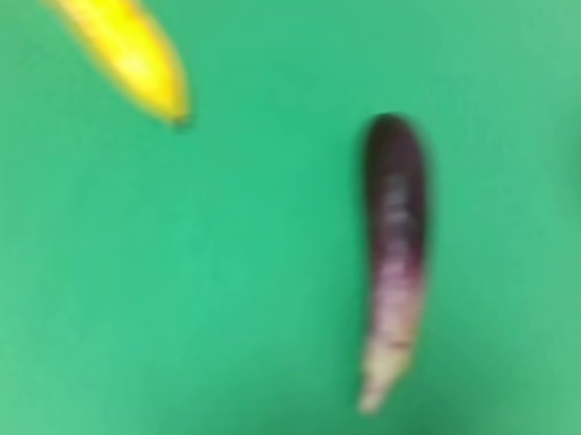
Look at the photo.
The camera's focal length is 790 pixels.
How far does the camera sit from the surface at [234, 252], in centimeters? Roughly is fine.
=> ~44cm
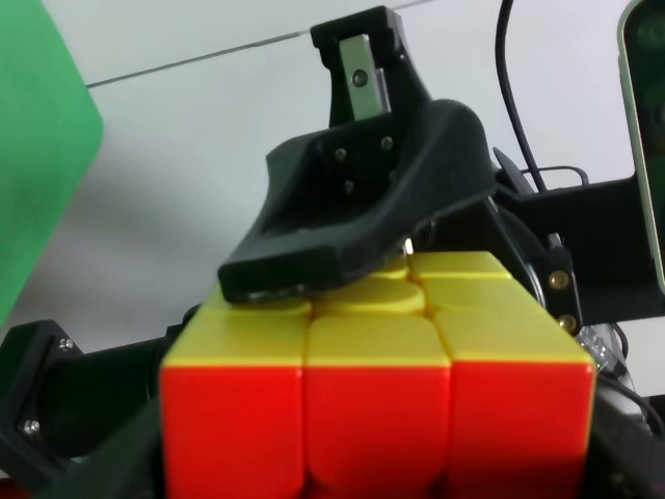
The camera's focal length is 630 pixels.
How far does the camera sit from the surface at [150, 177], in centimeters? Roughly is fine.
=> ~59cm
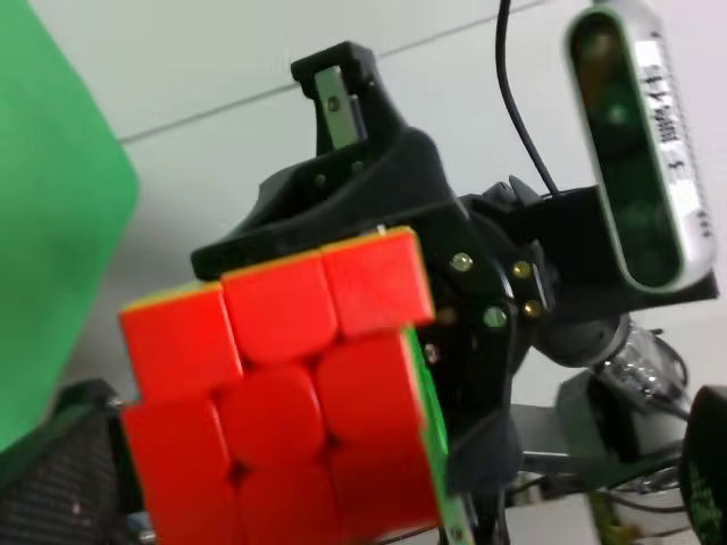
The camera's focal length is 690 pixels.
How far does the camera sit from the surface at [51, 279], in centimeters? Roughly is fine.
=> ~47cm
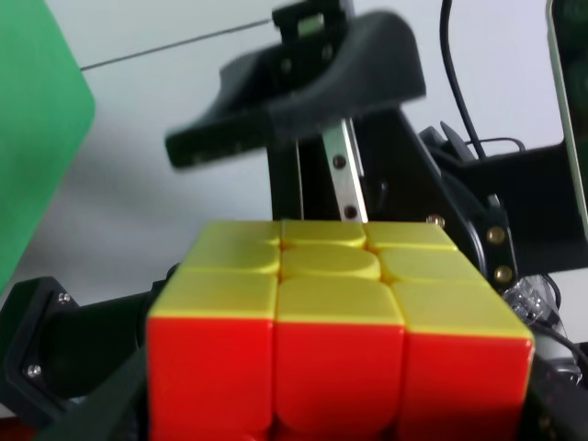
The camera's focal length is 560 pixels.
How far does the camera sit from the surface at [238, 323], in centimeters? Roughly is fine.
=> ~8cm
